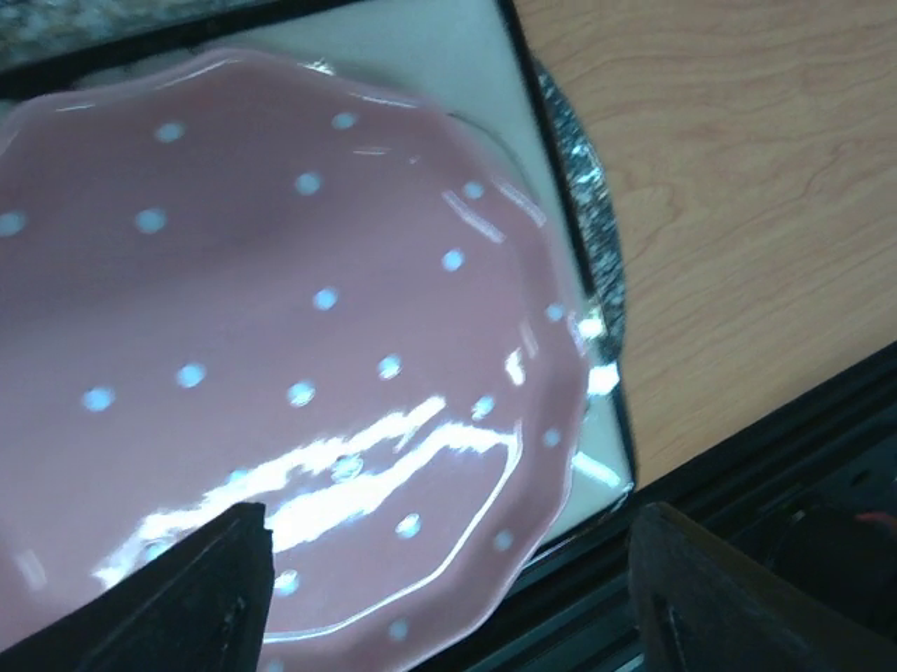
My fingers need to get to the pink plate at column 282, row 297. Left or right, up or down, forward or back, by how much each? Answer in a sentence.
Answer: Travel 5.5 cm left, 0.9 cm up and 9.6 cm forward.
